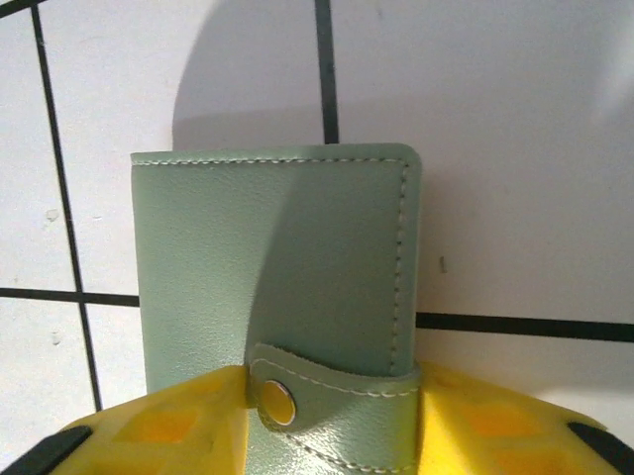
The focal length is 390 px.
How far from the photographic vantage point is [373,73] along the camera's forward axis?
8.8 centimetres

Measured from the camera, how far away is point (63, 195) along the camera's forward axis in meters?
0.135

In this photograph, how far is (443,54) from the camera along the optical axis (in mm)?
82

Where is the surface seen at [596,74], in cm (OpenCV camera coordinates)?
(5.2, -3.1, 7.2)

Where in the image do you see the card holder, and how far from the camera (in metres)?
[277, 267], 0.081 metres

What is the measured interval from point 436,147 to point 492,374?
5.3cm

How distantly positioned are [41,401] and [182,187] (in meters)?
0.134

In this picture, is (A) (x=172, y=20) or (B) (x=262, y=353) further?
(A) (x=172, y=20)

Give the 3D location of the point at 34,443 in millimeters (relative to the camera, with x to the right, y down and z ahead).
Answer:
(-122, 87, 167)

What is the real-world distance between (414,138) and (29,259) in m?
0.148

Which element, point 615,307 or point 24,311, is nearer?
point 615,307

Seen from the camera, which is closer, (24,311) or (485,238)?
(485,238)

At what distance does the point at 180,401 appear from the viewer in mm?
73

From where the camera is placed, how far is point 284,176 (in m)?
0.077

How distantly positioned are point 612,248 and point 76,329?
0.164 metres

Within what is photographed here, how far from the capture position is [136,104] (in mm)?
116

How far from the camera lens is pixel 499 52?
78mm

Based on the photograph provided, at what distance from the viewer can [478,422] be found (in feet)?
0.229
